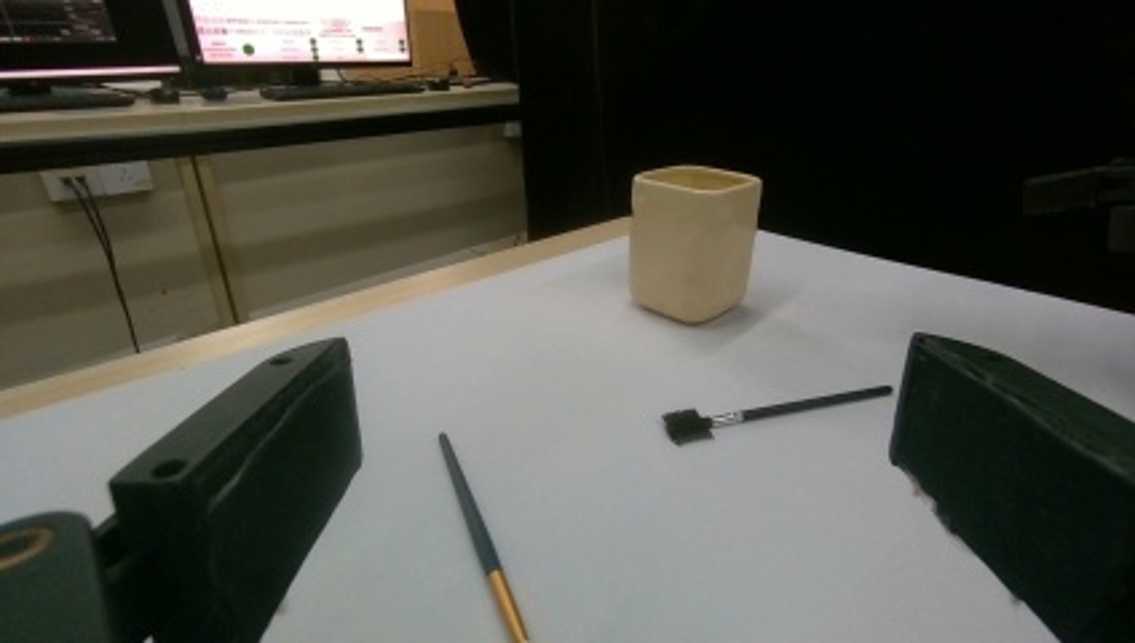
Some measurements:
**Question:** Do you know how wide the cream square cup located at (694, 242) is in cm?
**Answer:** 10.2

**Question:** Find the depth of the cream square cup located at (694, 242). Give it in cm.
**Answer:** 43.5

